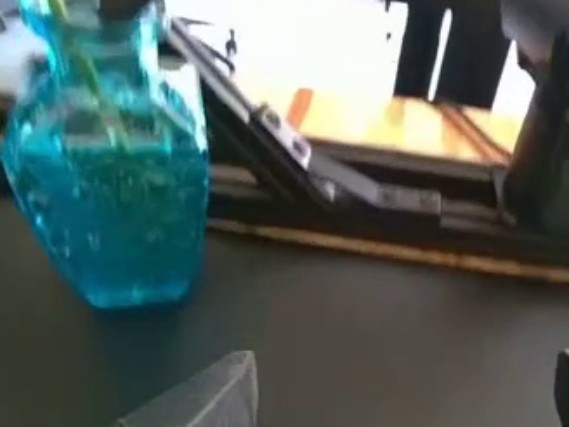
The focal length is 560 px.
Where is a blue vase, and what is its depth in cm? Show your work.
Pixel: (104, 139)
Endpoints: (3, 148), (205, 133)
Size in the image = sqrt((205 - 3)^2 + (148 - 133)^2) = 203 px
Physical size ≈ 6.9 cm
Depth = focal length * physical size / size in the image = 560 * 6.9 / 203 = 19.0 cm
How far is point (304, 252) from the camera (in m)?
0.303
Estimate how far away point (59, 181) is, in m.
0.197
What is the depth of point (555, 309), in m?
0.291
